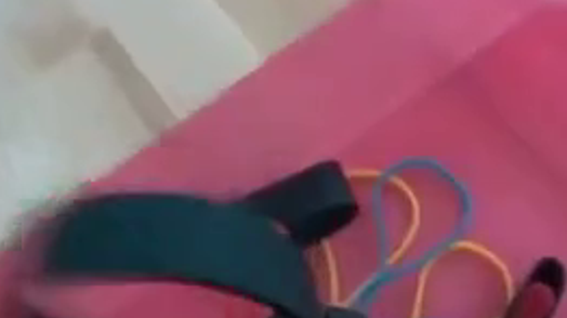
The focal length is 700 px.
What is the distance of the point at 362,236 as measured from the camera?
25.8 cm

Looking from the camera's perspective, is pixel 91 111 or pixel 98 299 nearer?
pixel 98 299

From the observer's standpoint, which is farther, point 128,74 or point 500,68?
point 128,74

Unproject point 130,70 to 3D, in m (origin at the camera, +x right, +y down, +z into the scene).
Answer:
(-0.067, -0.038, 0.309)

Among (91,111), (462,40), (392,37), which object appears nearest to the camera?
(392,37)

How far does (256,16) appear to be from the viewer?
31.1cm

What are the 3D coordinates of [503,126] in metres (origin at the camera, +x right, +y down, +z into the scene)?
(0.083, -0.012, 0.272)

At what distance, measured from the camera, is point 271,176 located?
0.881ft

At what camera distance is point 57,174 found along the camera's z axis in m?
0.293

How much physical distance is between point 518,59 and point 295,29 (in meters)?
0.091

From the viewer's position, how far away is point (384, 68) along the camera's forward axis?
0.864 ft

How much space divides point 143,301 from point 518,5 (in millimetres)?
186

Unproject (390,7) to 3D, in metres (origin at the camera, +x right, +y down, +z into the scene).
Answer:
(0.035, -0.050, 0.239)

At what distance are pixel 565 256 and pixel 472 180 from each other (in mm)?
42

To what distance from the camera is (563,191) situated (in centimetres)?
25.8

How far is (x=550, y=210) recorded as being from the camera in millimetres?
255

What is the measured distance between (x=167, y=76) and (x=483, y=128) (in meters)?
0.132

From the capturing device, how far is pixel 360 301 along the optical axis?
0.814 ft

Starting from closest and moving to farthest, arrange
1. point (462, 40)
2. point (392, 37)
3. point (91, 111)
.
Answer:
point (392, 37) → point (462, 40) → point (91, 111)

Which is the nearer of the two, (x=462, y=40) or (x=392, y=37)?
(x=392, y=37)

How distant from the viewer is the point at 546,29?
0.286m

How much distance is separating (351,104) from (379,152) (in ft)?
0.071
